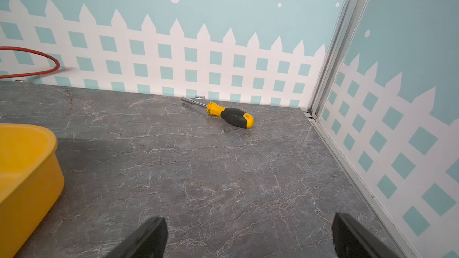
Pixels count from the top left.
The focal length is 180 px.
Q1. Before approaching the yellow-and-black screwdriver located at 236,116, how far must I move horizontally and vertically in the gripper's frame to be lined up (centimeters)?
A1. left: 3.1 centimeters, then down: 6.1 centimeters

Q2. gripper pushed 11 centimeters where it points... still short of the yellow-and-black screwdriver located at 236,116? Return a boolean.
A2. true

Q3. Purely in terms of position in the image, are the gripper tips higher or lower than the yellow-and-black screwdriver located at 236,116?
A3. lower

